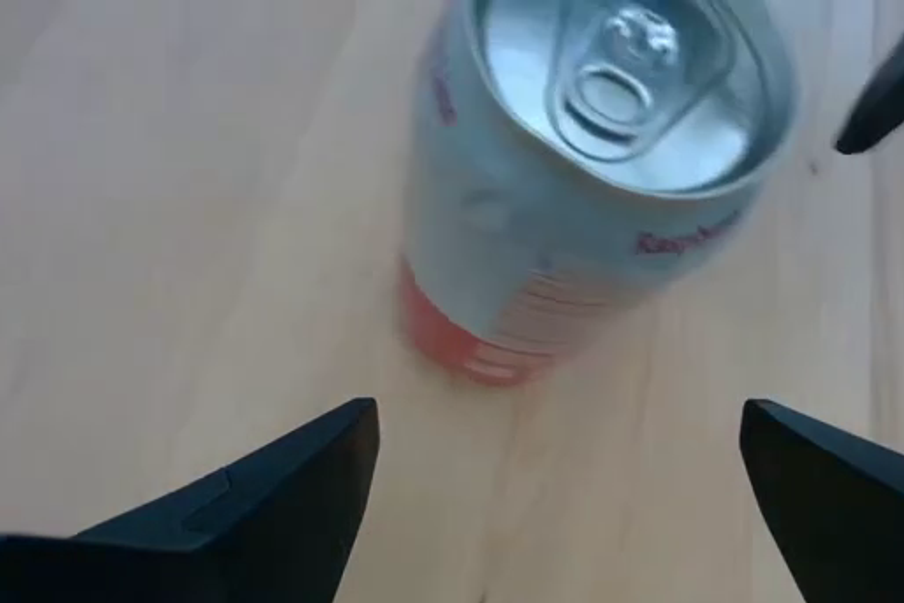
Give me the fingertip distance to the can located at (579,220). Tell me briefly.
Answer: The distance from the fingertips to the can located at (579,220) is 3.9 cm.
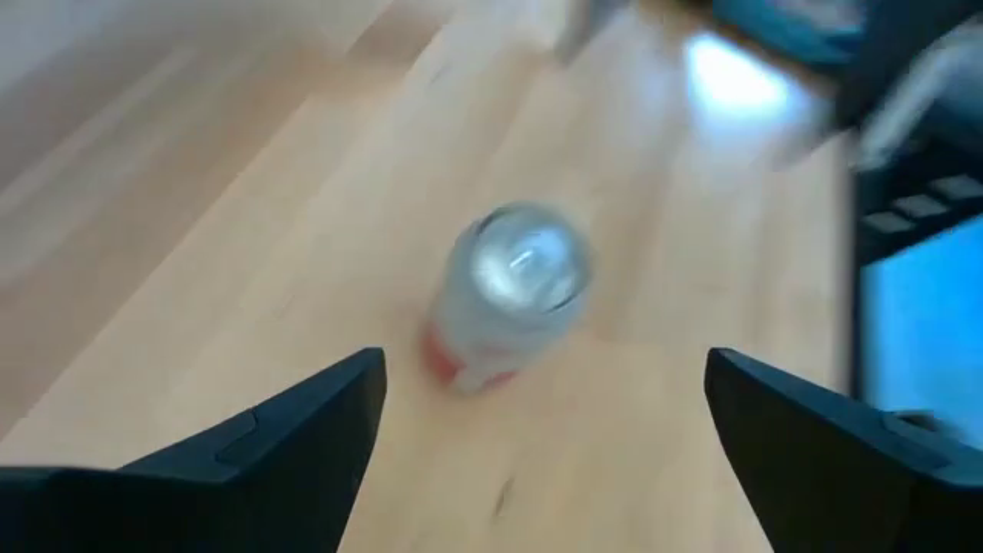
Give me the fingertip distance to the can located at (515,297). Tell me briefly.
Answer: The distance from the fingertips to the can located at (515,297) is 10.9 cm.
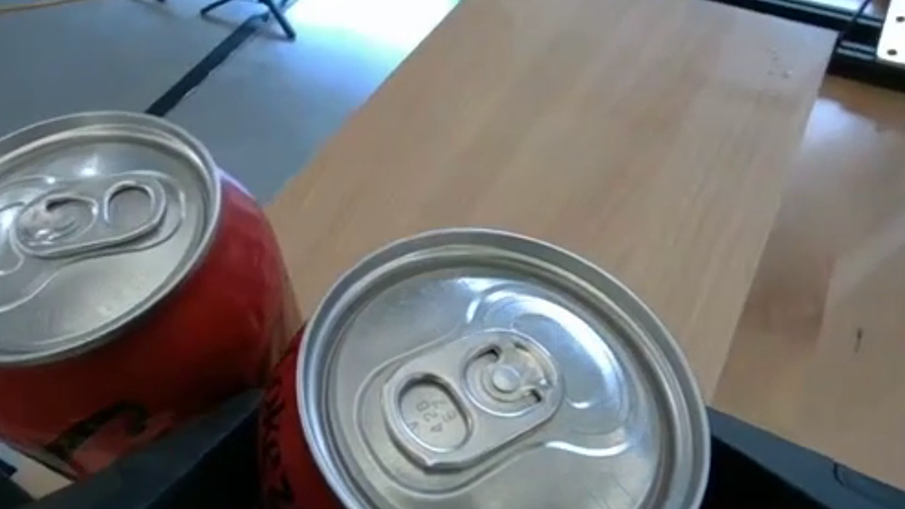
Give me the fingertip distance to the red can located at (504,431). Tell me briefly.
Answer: The distance from the fingertips to the red can located at (504,431) is 3.1 cm.
